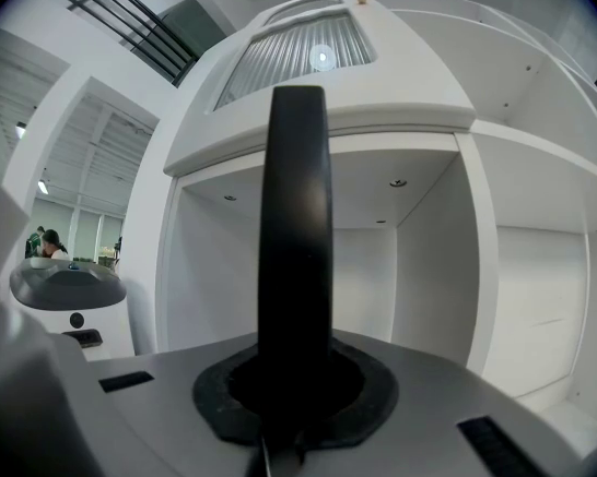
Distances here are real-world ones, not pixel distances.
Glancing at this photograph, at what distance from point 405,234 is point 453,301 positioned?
0.539ft

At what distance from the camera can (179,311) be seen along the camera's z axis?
0.157 meters

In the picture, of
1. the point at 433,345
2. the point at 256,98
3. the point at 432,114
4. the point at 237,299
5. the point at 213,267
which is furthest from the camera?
the point at 237,299

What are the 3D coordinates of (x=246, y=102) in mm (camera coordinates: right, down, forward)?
(-49, -126, 125)

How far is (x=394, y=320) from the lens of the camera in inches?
10.10

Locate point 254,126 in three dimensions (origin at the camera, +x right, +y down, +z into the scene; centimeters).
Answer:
(-3.5, -8.8, 11.4)

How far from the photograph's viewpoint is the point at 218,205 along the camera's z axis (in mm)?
218

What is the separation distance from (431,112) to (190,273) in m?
0.266

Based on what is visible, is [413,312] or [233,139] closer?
[233,139]

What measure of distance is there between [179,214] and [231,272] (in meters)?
0.117

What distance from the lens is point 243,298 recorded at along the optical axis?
26.9cm

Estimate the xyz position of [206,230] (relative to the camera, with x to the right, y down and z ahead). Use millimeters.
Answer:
(-120, -11, 200)

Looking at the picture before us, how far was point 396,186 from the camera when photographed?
13.7cm

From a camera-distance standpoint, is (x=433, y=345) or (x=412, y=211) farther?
(x=412, y=211)

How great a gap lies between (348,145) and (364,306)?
0.931ft

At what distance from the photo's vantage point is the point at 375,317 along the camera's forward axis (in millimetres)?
276

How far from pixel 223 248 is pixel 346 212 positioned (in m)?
0.184

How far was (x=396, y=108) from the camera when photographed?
7.9 centimetres

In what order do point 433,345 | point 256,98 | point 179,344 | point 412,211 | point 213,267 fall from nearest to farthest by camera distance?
point 433,345, point 256,98, point 179,344, point 412,211, point 213,267

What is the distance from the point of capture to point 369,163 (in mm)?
111

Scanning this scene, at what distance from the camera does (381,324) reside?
0.884 feet

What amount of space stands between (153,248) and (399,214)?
0.886m

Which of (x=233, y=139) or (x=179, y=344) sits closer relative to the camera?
(x=233, y=139)
